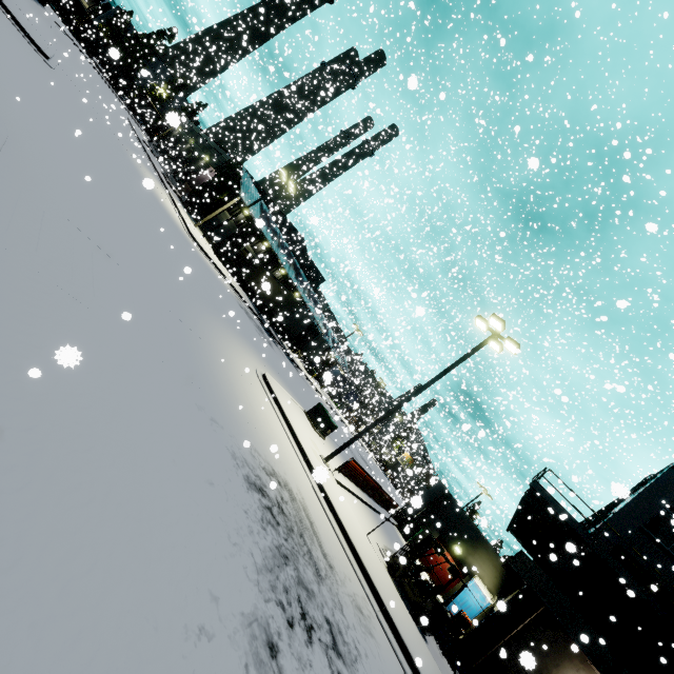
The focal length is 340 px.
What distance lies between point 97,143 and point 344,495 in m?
20.1

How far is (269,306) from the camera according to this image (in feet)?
115

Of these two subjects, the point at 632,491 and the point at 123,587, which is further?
the point at 632,491

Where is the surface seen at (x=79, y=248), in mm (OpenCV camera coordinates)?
(-5232, -1808, 6848)

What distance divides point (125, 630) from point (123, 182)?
18.0 m

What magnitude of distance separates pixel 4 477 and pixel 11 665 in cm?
131

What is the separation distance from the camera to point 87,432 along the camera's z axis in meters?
3.87

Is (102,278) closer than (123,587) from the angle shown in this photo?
No

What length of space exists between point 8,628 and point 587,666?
880 inches

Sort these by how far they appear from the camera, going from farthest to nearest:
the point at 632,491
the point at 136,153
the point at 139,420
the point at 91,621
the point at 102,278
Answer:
the point at 136,153 > the point at 632,491 > the point at 102,278 > the point at 139,420 > the point at 91,621

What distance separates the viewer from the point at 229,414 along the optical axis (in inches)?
337

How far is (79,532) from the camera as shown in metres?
3.02

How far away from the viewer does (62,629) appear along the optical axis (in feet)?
8.03

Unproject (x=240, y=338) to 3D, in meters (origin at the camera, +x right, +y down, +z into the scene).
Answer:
(-5.01, 0.08, 17.52)

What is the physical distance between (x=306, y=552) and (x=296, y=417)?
852cm

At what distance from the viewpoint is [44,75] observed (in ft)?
49.2

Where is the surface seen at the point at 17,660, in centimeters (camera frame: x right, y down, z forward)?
(-201, 204, 212)

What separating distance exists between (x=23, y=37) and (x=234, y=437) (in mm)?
22545

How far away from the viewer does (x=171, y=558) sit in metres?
3.81

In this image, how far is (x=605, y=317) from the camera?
7.84 meters

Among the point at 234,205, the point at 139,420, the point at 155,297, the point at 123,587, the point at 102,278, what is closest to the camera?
the point at 123,587

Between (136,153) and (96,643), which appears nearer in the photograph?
(96,643)

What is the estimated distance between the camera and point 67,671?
2322 millimetres
